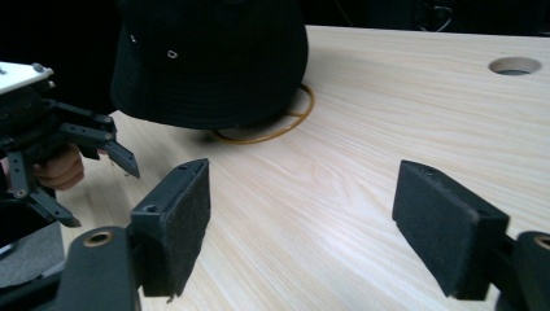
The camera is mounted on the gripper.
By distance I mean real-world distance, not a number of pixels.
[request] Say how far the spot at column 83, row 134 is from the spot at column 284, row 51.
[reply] 237 mm.
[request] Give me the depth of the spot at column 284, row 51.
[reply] 344 mm.
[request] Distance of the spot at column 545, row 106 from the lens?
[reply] 269 mm.
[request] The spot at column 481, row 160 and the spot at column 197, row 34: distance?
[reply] 280 mm.
